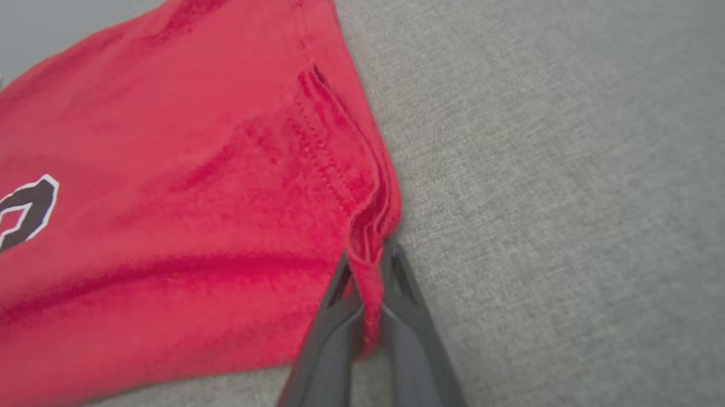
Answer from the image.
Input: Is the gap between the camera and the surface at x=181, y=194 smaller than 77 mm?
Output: Nope
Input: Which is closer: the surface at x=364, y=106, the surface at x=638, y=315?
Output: surface at x=638, y=315
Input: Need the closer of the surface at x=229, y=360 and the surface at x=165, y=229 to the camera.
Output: surface at x=229, y=360
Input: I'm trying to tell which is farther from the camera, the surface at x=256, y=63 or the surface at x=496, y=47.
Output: surface at x=256, y=63
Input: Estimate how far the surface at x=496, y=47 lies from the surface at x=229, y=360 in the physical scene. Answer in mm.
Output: 126
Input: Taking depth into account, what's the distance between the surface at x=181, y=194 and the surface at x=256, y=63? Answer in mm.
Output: 64
